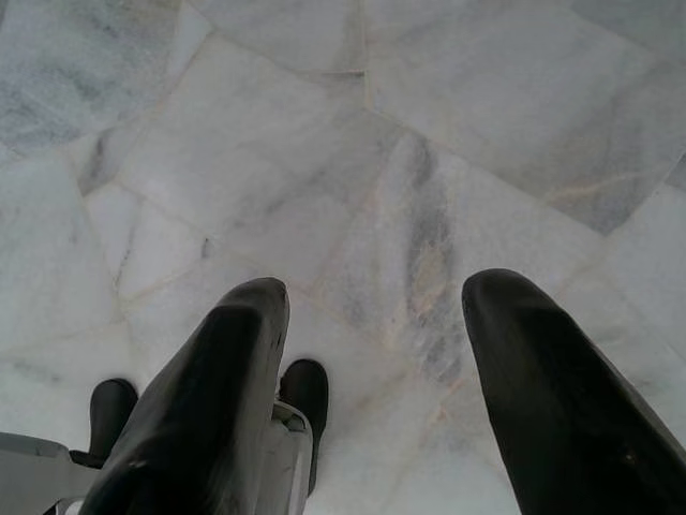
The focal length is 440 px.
Input: Estimate the distance between the camera and point 612,201. Report lengths in inches. Return JSON.
Output: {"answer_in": 26.9}
Input: Give me the depth of point 32,261. Report lengths in inches. Return JSON.
Output: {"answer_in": 27.4}
Input: Estimate the camera's range to point 131,350. Report lengths in inches. Return JSON.
Output: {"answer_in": 26.0}
Input: How far are point 585,241 and point 377,354 from each other, in inches? Return JSON.
Output: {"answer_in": 14.5}
Input: What is the distance between point 32,261 and point 612,201, measured point to point, in inches? Return JSON.
Output: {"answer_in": 36.6}
Input: What is the depth value of point 455,368, in inches? Return JSON.
Output: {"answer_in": 25.2}
